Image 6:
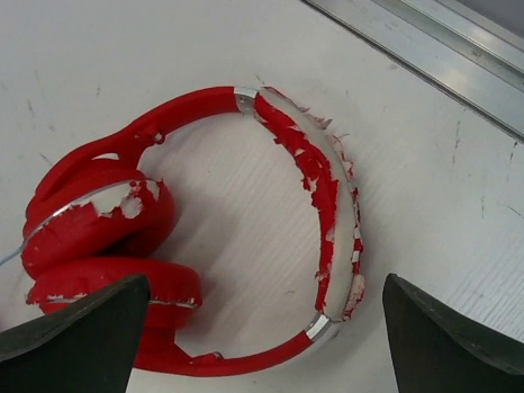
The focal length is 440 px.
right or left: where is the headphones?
left
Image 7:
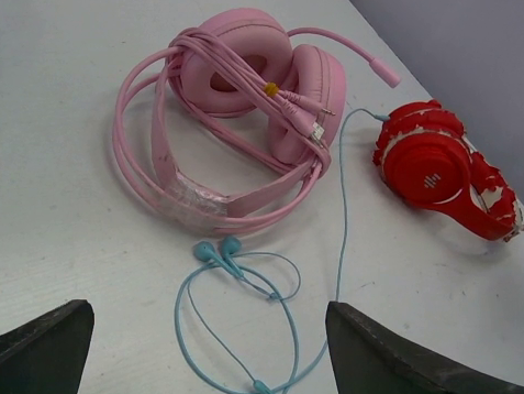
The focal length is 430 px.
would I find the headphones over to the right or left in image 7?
right
